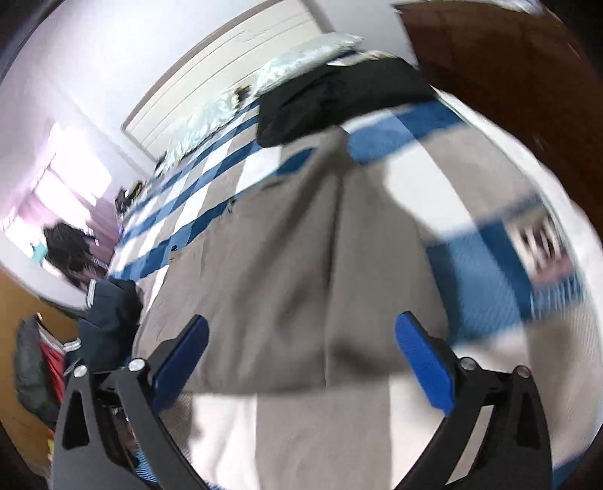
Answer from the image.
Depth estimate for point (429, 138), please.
12.8 in
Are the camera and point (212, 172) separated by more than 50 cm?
yes
